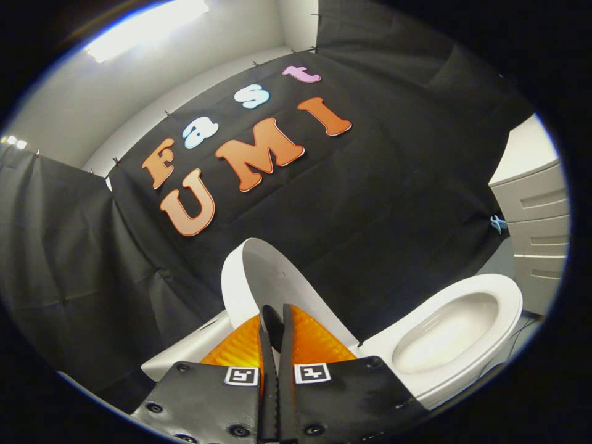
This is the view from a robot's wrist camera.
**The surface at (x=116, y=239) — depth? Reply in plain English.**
It's 87.2 cm away.

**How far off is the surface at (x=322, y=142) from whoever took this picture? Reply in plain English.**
Its depth is about 93.4 cm.

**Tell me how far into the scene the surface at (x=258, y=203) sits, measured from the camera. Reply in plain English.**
It's 92.5 cm away.

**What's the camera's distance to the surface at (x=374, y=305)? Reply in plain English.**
Somewhere near 82.7 cm.

